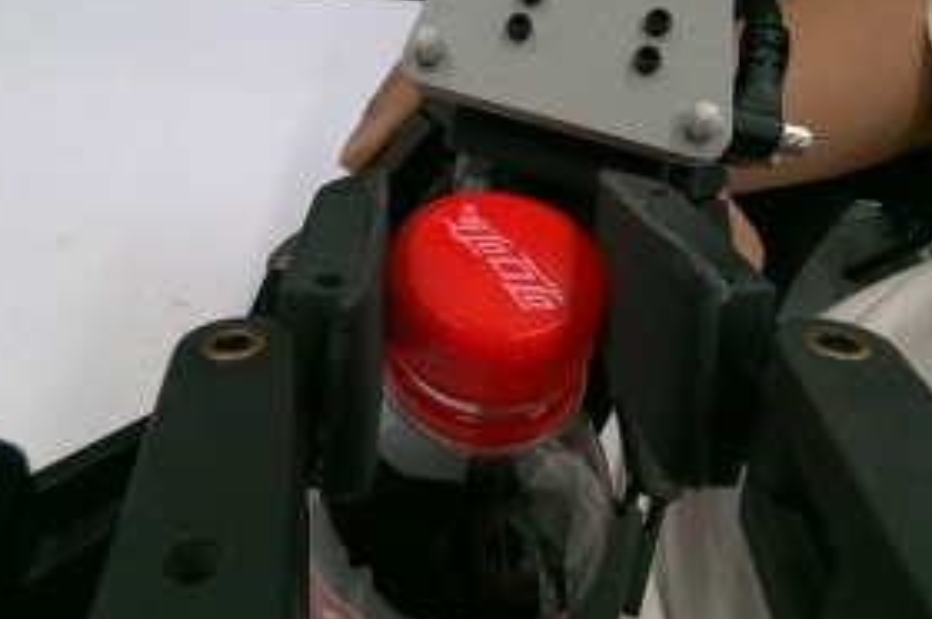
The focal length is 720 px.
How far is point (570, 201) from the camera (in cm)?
14.5
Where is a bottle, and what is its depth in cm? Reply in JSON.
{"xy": [464, 544], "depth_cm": 11.9}
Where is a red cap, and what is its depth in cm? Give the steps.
Pixel: (494, 261)
Opposite edges: (495, 194), (495, 450)
Span in pixels = 450 − 194 = 256 px
Physical span ≈ 3.7 cm
Distance from the camera = focal length × physical span / span in pixels = 720 × 3.7 / 256 = 10.4 cm
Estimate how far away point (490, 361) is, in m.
0.089
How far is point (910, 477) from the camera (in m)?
0.056
